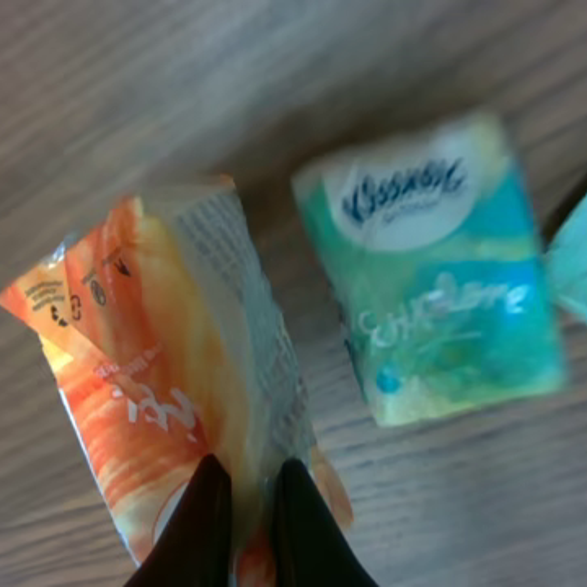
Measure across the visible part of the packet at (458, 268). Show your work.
True span: about 5.2 cm
Opposite edges: (340, 303), (539, 245)
Span in the image = sqrt((539 - 340)^2 + (303 - 245)^2) = 207 px
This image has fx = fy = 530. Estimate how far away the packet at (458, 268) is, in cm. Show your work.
Distance from the camera = focal length * true span / span in the image = 530 * 5.2 / 207 = 13.3 cm
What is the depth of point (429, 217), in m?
0.132
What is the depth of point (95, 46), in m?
0.151
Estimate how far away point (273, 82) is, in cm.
14.9
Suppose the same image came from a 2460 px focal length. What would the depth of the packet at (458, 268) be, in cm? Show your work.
Distance from the camera = focal length * true span / span in the image = 2460 * 5.2 / 207 = 61.8 cm
